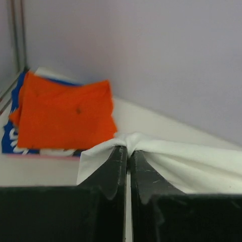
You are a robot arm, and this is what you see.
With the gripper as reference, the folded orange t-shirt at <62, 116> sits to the left.
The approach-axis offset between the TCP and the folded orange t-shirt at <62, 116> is 27.3 centimeters.
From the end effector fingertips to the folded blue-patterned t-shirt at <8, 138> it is 43.2 centimeters.
